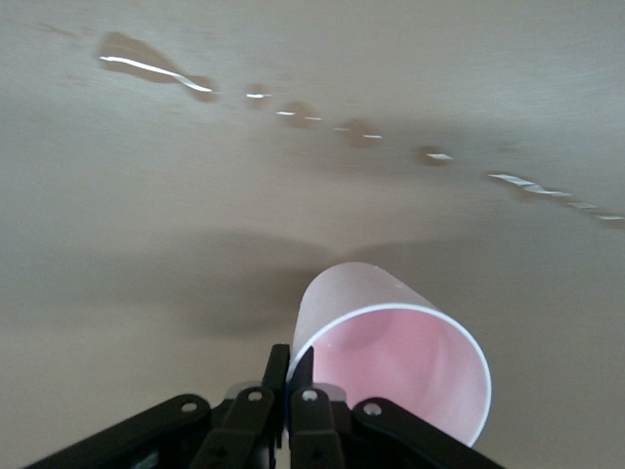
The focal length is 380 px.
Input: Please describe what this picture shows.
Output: A robotic gripper is positioned at a pale pink cup with a white rim, near a trail of spilled liquid on a plain, smooth surface.
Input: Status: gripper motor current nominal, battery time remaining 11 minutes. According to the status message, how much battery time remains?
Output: 11 minutes
Input: Which one is deeper in the image, the spot at (416, 412) or the pink cup at (391, 353)? Use a full sentence.
Output: Comparing the pink cup at (391, 353) with the spot at (416, 412), the object at greater depth is the pink cup at (391, 353).
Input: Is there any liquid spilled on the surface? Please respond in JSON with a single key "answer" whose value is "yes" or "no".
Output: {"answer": "yes"}
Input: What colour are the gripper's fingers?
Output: Black
